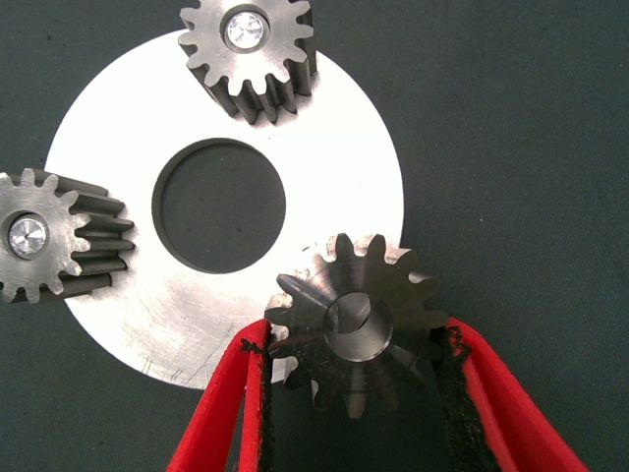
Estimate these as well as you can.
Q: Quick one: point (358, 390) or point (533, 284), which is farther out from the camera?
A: Point (533, 284).
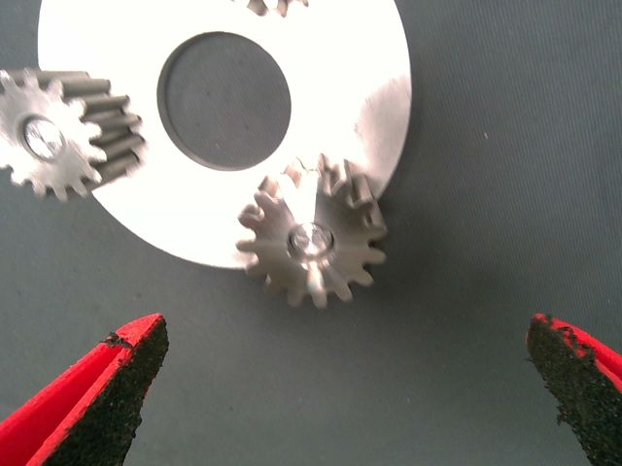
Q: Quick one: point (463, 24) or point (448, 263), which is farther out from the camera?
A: Point (448, 263).
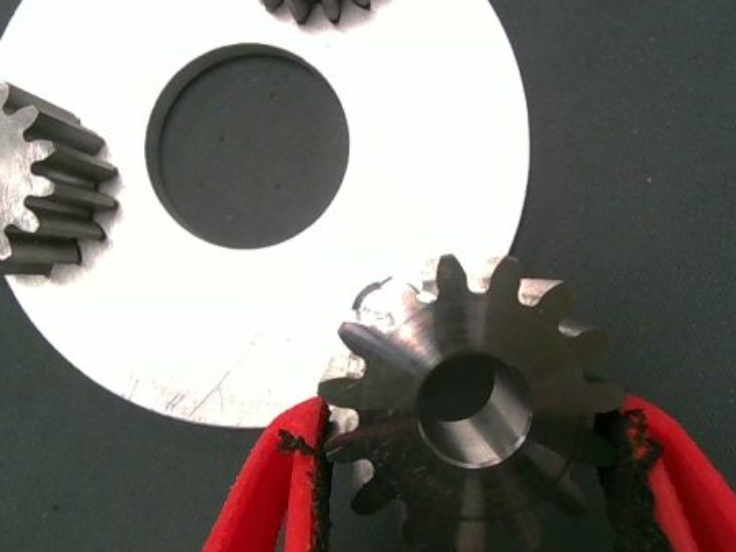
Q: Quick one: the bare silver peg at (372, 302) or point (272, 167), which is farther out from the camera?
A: Point (272, 167).
